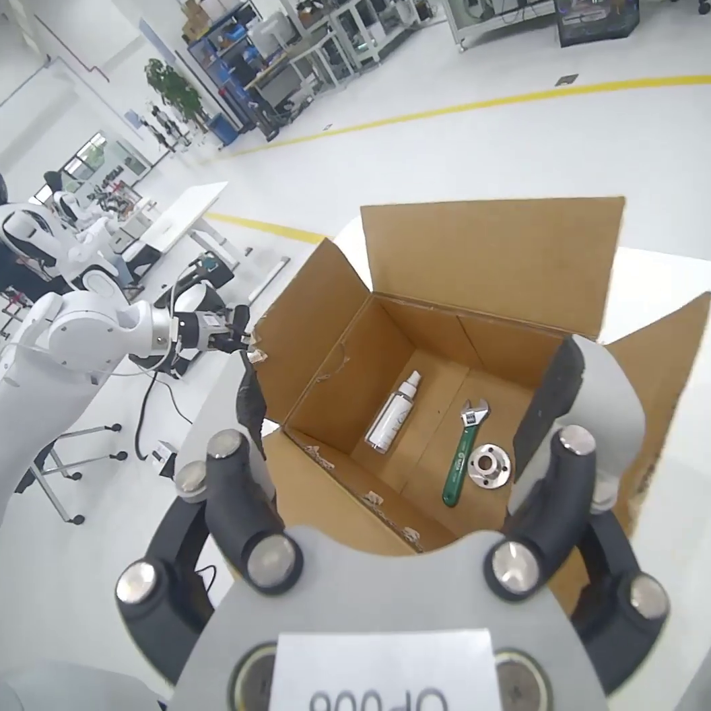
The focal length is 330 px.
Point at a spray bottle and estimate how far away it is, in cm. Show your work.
Position in the image: (392, 413)
Edge pixels: (373, 448), (417, 371)
Span in the image = √((417 − 373)² + (448 − 371)²) = 89 px
Physical span ≈ 13.9 cm
Distance = focal length × physical span / span in the image = 330 × 13.9 / 89 = 51.5 cm
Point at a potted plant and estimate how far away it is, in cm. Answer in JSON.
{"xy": [175, 86], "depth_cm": 442.6}
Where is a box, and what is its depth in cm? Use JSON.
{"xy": [486, 262], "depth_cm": 31.8}
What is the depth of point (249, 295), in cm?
228.5
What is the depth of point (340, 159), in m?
2.88
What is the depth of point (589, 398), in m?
0.08
